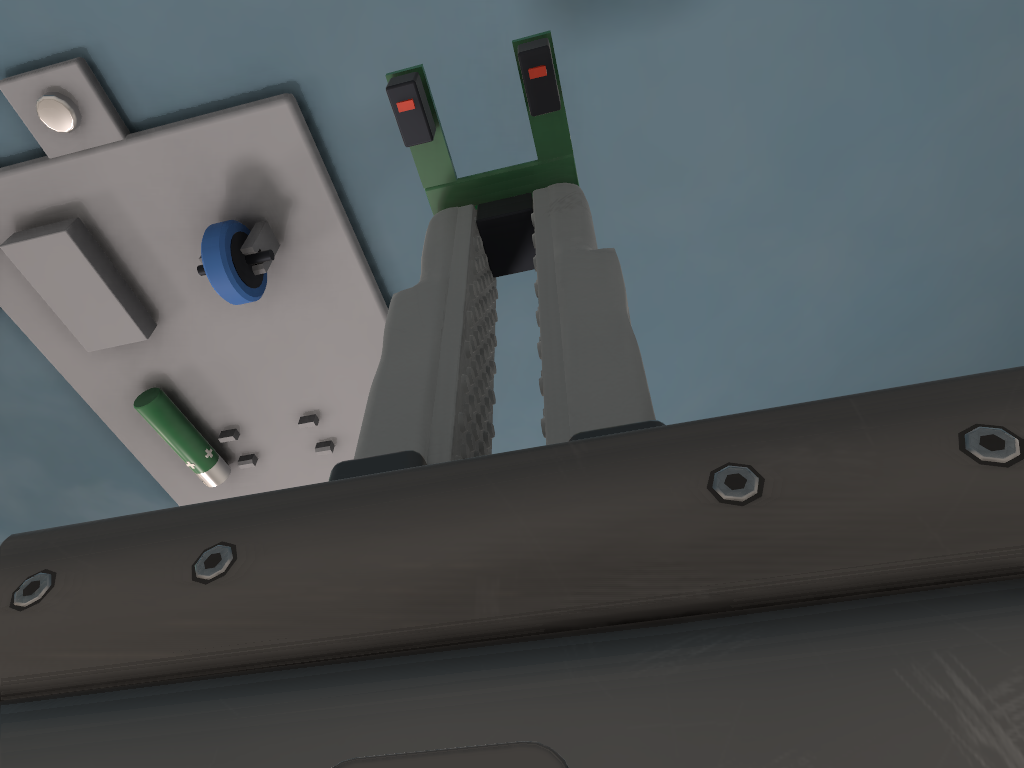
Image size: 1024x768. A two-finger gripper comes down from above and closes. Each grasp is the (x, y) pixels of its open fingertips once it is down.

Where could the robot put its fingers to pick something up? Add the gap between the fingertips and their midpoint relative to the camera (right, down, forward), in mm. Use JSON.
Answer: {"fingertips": [[191, 250], [316, 236]], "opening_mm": 37, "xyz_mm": [-74, -40, 195]}

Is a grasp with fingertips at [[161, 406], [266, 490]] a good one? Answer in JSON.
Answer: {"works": false, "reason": "finger_hits_object"}

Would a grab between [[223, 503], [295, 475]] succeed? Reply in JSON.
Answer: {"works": false, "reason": "misses"}

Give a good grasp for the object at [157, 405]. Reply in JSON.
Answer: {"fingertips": [[158, 450], [226, 415]]}

